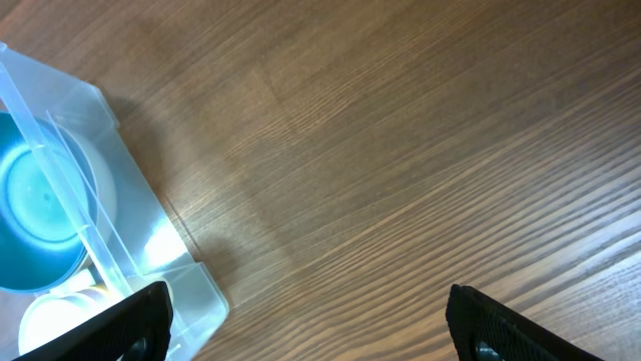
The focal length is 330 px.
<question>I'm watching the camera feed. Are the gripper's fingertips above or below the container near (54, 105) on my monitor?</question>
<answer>below</answer>
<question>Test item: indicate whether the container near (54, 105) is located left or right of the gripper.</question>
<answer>left</answer>
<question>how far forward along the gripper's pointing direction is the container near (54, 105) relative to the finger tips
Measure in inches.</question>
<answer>~9.8 inches</answer>
